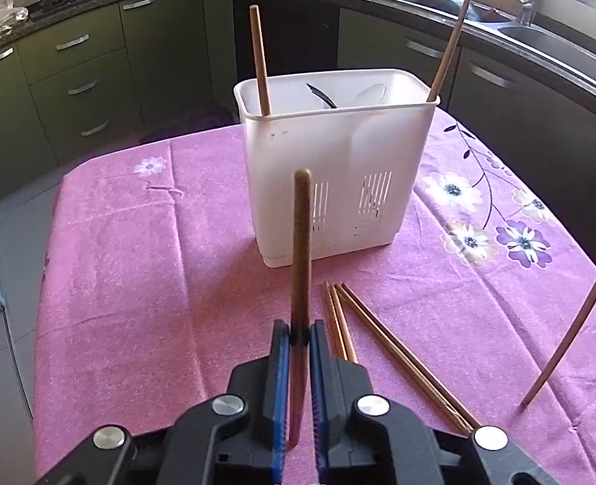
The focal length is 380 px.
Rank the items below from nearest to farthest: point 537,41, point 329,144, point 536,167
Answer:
point 329,144, point 536,167, point 537,41

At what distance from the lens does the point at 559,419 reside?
23.6cm

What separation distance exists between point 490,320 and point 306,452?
0.647ft

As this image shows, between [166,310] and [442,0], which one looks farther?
[442,0]

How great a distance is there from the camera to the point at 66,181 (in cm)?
43.8

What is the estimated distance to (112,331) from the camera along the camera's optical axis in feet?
0.97

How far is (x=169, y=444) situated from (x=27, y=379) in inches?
49.79

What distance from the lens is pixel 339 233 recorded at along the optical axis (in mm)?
329

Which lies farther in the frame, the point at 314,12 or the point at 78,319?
the point at 314,12

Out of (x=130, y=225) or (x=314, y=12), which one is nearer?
(x=130, y=225)

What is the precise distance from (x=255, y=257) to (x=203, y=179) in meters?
0.14

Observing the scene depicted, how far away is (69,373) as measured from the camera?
26.3 centimetres

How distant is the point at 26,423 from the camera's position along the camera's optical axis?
0.83 m

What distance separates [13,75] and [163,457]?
1.70 meters

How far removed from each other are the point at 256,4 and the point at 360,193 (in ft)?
4.13

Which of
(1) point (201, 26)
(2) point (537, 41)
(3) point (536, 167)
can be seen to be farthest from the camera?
(1) point (201, 26)

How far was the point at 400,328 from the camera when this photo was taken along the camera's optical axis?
30.4cm

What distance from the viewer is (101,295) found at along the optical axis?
319mm

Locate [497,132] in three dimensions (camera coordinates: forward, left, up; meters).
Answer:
(0.766, -0.463, 0.255)

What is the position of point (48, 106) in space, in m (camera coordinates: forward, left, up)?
(1.306, 1.086, 0.591)

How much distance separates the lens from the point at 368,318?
310mm

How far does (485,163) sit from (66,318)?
21.12 inches

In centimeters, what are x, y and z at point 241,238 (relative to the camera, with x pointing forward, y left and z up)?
(37.0, 5.6, 0.4)
